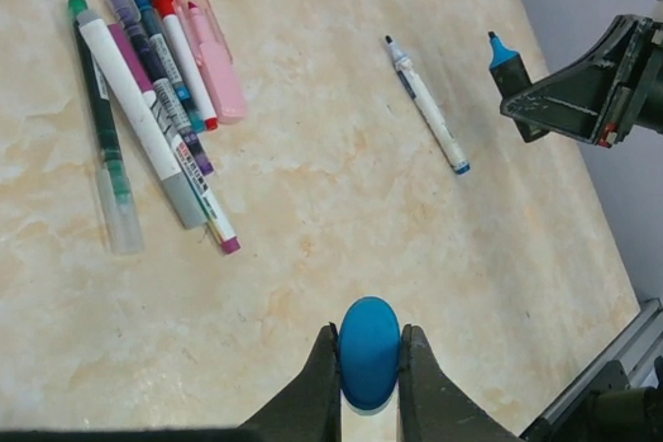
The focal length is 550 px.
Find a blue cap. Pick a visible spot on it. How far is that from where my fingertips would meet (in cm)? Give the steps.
Where the fingertips would meet: at (375, 338), depth ≈ 14.9 cm
Blue cap: at (371, 356), depth ≈ 12.6 cm
Ahead = object depth − fingertip depth = 12.6 − 14.9 = -2.3 cm
Right of the fingertips ≈ -0.1 cm
Down from the fingertips ≈ 0.1 cm
Straight-line distance = √(ahead² + right² + down²) = √((-2.3)² + (-0.1)² + 0.1²) = 2.3 cm
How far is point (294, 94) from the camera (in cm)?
39.3
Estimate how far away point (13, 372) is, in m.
0.231
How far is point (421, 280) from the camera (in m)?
0.436
